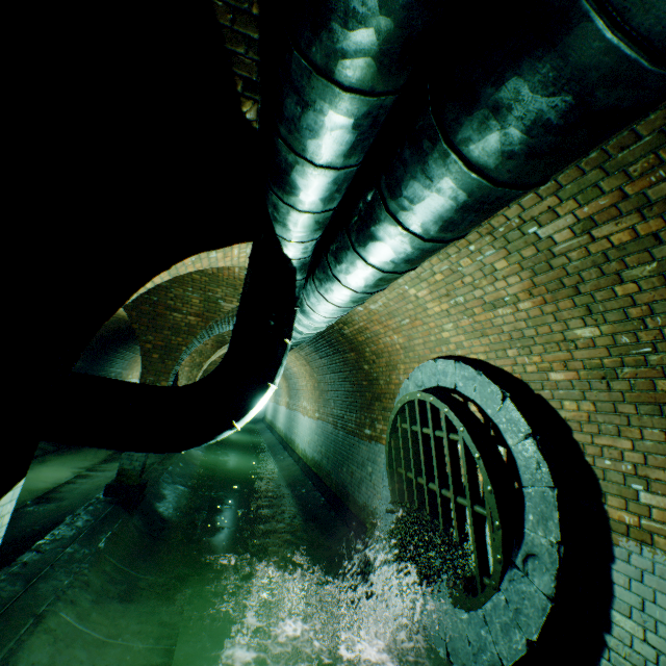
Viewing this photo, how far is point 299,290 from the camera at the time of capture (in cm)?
349

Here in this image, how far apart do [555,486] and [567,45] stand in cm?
325

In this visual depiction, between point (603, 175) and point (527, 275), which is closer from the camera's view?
point (603, 175)

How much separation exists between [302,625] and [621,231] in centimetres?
571

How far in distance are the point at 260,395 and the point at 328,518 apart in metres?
5.92

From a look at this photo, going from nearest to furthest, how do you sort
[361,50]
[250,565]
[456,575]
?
[361,50]
[456,575]
[250,565]

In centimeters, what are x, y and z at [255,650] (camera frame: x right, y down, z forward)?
(-92, 377, 395)

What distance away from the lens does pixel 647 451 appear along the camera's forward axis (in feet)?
8.23

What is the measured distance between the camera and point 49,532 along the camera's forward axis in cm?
488

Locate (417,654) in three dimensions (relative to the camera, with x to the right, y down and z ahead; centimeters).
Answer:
(99, 374, 388)

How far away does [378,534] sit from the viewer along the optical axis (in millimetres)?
6234

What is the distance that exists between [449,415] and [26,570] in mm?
5272

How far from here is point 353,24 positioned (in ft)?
3.76

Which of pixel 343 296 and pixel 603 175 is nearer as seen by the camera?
pixel 603 175

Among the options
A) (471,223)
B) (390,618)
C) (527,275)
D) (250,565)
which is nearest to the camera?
(471,223)

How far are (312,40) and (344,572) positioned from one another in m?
6.83

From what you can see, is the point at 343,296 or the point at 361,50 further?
the point at 343,296

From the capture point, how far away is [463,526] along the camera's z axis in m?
3.90

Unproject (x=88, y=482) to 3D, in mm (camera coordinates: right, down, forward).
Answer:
(-5880, 3598, 8023)

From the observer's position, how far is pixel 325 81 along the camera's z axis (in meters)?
1.36

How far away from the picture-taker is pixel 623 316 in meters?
2.50

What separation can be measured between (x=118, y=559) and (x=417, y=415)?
469 cm

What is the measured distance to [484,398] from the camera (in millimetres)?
3777
